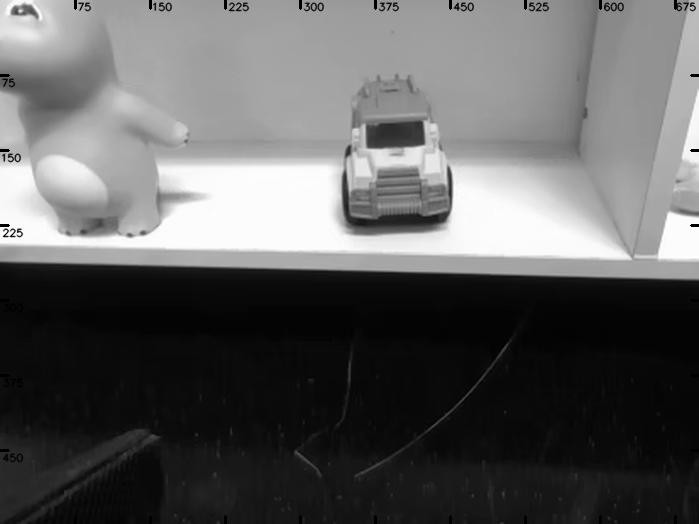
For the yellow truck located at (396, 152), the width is 5.3 cm.
